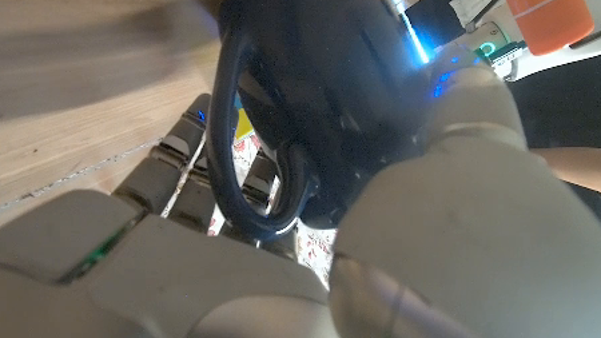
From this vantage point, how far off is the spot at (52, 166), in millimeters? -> Approximately 173 millimeters.
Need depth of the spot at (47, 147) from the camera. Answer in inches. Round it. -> About 6 inches.
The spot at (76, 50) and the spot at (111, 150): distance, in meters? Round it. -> Roughly 0.17 meters.
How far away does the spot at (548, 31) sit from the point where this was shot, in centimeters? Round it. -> 18 centimeters or so.
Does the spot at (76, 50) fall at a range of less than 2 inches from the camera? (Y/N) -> N.
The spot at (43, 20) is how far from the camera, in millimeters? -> 69 millimeters from the camera.
